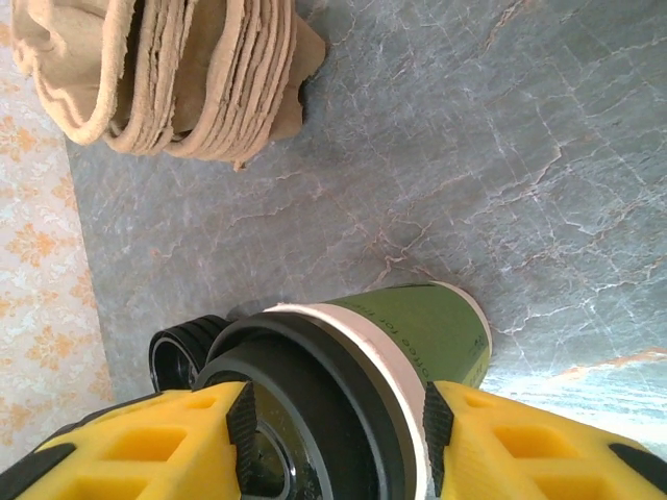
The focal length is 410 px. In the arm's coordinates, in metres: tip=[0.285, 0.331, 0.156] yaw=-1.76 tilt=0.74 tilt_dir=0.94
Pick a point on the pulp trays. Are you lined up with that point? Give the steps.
Pulp trays: pixel (177, 73)
Going straight down, the gripper lands at: (519, 284)
Offset right in the picture ≈ -0.116 m
Offset up in the picture ≈ 0.096 m
Picture right, in the arm's axes = (cos(yaw), sin(yaw)) = (cos(-1.76), sin(-1.76)) = (-0.188, -0.982)
Picture up, in the arm's axes = (-sin(yaw), cos(yaw)) = (0.982, -0.188)
Move = offset right * picture right + offset up * picture up = -0.116 * (-0.188, -0.982) + 0.096 * (0.982, -0.188) = (0.116, 0.096) m
Goal = tip + move = (0.285, 0.331) + (0.116, 0.096) = (0.401, 0.427) m
Length of the move = sqrt(0.116^2 + 0.096^2) = 0.151 m
Lined up (within 0.02 m)? 0.151 >= 0.02, so no
